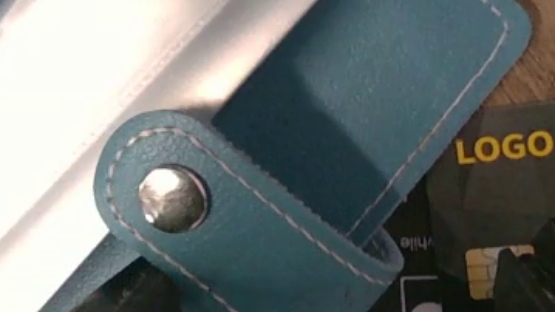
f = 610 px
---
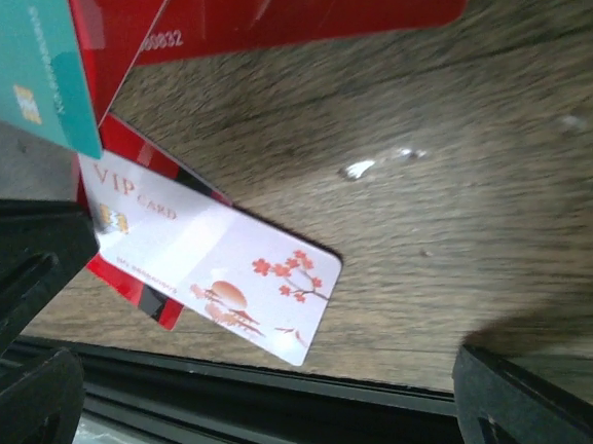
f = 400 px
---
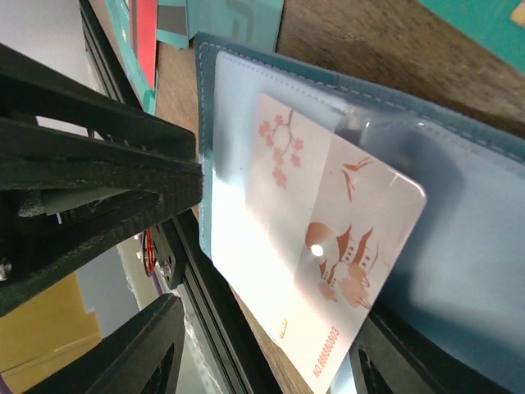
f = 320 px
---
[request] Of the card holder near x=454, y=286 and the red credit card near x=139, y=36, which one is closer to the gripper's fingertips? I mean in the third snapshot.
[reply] The card holder
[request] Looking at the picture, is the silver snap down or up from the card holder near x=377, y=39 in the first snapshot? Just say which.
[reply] Down
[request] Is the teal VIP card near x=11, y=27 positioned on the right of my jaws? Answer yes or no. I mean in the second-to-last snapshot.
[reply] No
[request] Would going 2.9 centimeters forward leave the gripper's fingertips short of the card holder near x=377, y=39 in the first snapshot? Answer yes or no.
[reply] No
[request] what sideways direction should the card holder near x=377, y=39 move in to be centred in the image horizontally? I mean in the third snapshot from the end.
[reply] Left
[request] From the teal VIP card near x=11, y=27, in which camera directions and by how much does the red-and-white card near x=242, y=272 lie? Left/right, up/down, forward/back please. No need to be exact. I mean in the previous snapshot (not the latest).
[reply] Right 6 centimeters; down 7 centimeters; forward 1 centimeter
